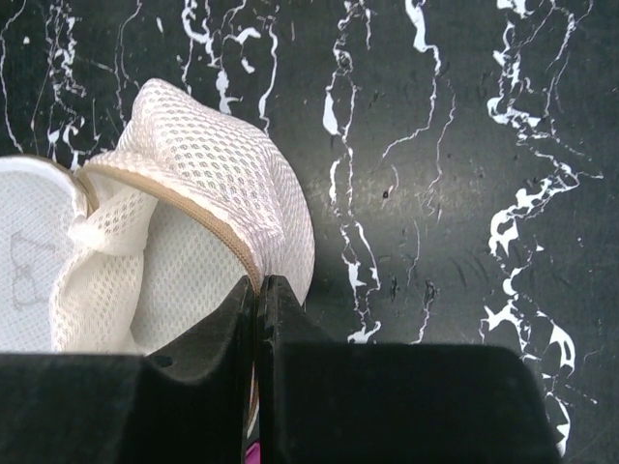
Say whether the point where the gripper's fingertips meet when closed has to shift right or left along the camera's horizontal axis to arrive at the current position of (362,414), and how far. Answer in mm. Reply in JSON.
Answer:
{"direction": "right", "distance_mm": 22}

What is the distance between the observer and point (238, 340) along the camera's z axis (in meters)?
0.093

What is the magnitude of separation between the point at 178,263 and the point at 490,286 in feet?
0.602

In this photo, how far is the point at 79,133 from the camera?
11.11 inches

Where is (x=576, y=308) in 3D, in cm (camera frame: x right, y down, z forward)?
(15.5, 4.5, 25.1)

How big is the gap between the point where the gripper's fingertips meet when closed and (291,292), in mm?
27

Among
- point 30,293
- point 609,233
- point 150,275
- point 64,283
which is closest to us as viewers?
point 64,283

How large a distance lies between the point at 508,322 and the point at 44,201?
30.1 centimetres

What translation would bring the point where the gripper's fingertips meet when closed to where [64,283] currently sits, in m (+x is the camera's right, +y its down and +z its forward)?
(-0.099, 0.006, 0.043)

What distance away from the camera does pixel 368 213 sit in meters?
0.263

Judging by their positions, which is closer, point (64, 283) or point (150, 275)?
point (64, 283)

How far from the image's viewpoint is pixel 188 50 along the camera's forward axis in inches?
10.84

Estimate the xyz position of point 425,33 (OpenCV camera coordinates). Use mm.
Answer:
(70, -122, 261)

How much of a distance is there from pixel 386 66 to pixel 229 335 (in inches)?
8.83

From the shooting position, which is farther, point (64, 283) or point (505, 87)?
point (505, 87)

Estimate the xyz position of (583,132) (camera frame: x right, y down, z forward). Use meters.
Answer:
(0.158, -0.057, 0.252)

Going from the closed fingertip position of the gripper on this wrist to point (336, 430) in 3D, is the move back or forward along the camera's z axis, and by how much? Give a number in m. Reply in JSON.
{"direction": "back", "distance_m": 0.116}

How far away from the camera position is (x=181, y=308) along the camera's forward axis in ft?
0.764

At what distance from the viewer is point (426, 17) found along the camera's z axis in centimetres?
26.1

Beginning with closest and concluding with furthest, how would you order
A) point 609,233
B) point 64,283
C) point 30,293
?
point 64,283 → point 609,233 → point 30,293

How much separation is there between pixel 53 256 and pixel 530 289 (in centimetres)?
30.5

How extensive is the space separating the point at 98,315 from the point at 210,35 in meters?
0.191

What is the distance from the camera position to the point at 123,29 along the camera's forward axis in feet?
0.918

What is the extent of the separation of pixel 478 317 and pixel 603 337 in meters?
0.069

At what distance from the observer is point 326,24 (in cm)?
26.7

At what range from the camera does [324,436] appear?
0.111 feet

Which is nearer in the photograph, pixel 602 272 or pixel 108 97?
pixel 602 272
